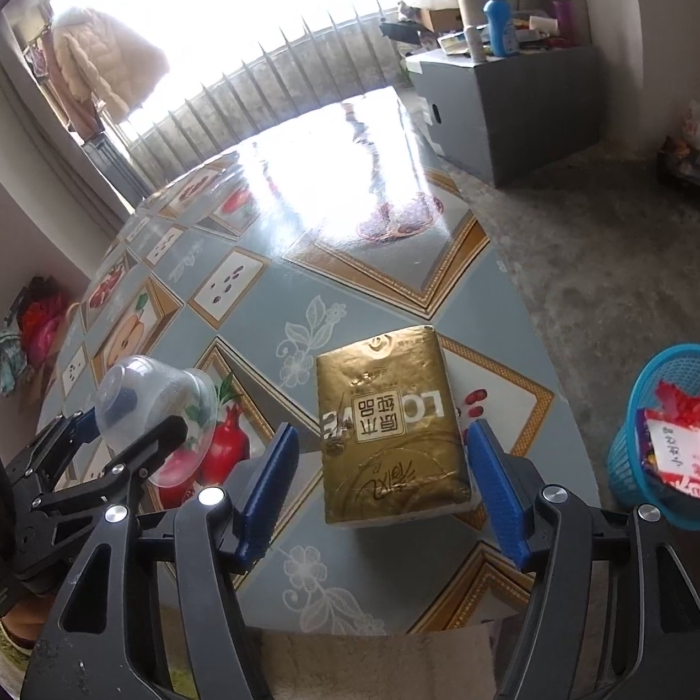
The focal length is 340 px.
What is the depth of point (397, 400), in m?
0.123
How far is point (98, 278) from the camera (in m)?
0.420
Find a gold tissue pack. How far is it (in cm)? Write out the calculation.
Position in the image: (392, 424)
Opposite edges: (321, 438), (455, 416)
Size in the image = √((455 - 321)² + (438 - 416)²) = 136 px
Actual size ≈ 5.1 cm
Depth = focal length × actual size / size in the image = 340 × 5.1 / 136 = 12.7 cm
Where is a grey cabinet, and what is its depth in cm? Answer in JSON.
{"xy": [508, 98], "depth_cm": 67.9}
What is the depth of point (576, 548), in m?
0.054
